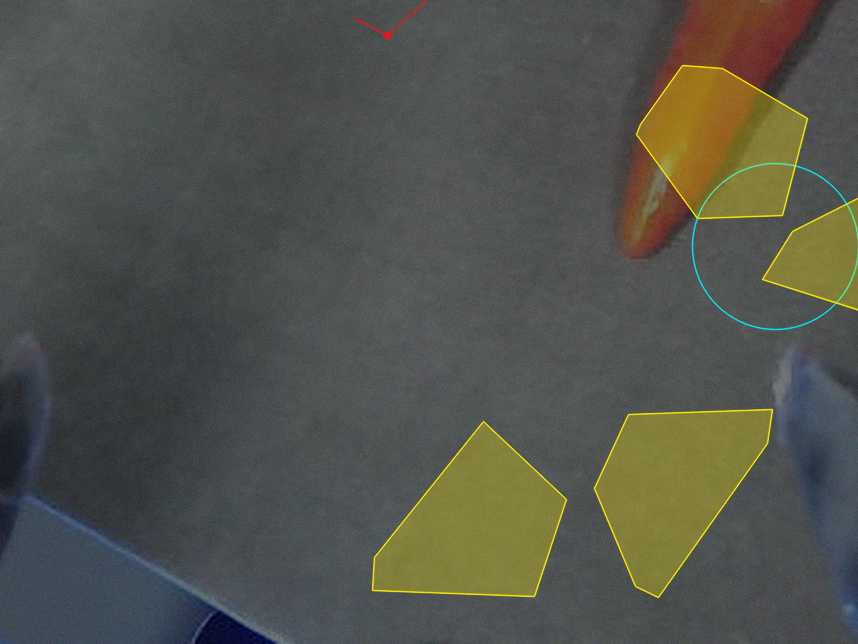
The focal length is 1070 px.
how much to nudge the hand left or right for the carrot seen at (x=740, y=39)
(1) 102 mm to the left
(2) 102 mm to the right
(2) 102 mm to the right
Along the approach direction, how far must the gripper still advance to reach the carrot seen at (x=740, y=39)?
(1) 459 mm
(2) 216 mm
(2) 216 mm
